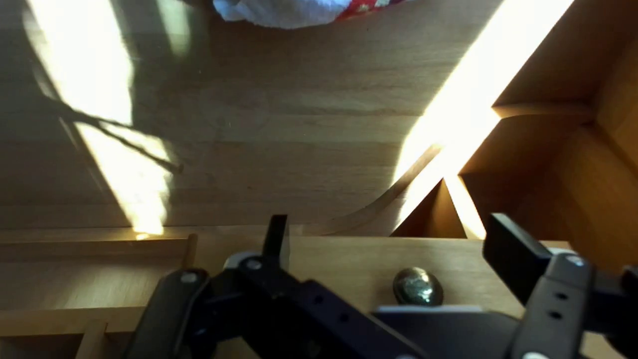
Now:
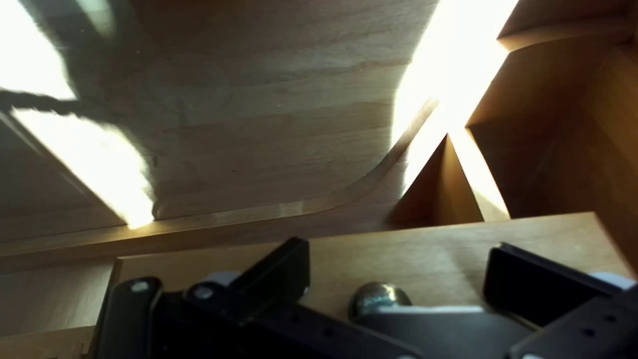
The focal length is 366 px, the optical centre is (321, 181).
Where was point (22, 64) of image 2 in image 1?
[95, 67]
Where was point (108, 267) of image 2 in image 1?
[103, 266]
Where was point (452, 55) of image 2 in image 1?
[456, 114]
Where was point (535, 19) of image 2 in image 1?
[522, 96]
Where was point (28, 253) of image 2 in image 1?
[26, 243]
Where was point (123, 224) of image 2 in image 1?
[128, 226]
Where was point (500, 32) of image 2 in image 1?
[495, 102]
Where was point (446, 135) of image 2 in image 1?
[442, 180]
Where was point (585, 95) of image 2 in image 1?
[556, 161]
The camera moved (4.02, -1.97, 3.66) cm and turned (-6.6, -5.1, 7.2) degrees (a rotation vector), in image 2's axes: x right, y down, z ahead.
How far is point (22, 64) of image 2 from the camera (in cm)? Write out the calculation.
In image 1: (95, 67)
Lens distortion: small
Without the rotation = (95, 67) rotated by (6.6, 5.1, -7.2) degrees = (116, 54)
Shift in x = 116 - 22 = 94 px
Pixels from centre = 116 - 321 = -205 px
Depth = (focal length · move right - pixels from centre · move ahead) / shift = (366 · 4.02 - (-205) · 3.66) / 94 = (1471.32 - (-750.3)) / 94 = 2221.62 / 94 = 23.6 cm
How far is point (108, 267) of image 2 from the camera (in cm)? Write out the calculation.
In image 1: (103, 266)
Lens distortion: small
Without the rotation = (103, 266) rotated by (6.6, 5.1, -7.2) degrees = (158, 243)
Shift in x = 158 - 108 = 50 px
Pixels from centre = 158 - 321 = -163 px
Depth = (focal length · move right - pixels from centre · move ahead) / shift = (366 · 4.02 - (-163) · 3.66) / 50 = (1471.32 - (-596.58)) / 50 = 2067.9 / 50 = 41.4 cm
